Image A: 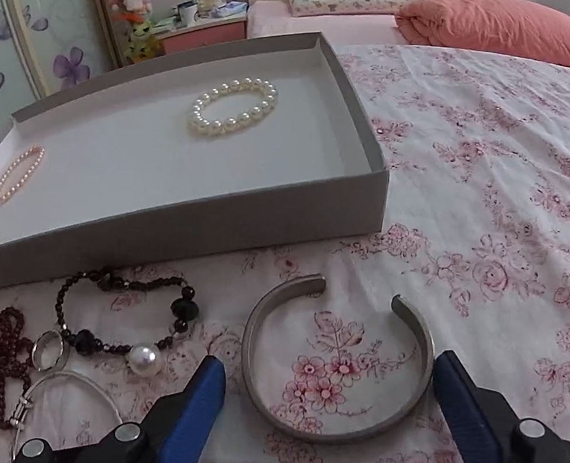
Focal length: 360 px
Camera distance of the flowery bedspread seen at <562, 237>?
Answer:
5.6 inches.
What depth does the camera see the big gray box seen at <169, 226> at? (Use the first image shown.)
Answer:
5.5 inches.
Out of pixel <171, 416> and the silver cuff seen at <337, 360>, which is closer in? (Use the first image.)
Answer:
Pixel <171, 416>.
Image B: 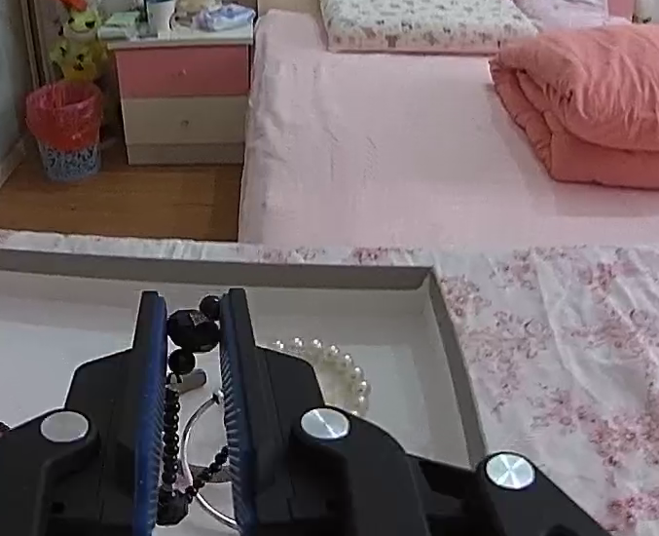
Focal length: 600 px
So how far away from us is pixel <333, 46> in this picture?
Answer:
64.3 inches.
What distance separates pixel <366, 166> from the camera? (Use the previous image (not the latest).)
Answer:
6.7 inches.
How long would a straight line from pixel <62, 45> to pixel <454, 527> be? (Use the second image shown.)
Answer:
83.7 inches.
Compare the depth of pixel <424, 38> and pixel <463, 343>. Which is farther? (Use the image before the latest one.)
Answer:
Pixel <424, 38>.
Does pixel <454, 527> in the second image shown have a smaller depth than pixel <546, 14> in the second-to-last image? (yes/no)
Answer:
Yes.
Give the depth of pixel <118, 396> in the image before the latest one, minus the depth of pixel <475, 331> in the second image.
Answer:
-8.4 inches.
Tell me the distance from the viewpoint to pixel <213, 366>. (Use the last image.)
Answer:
11.4 inches.
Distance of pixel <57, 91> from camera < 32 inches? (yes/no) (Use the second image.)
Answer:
No.
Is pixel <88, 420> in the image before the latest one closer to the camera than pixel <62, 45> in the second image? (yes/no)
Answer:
Yes.
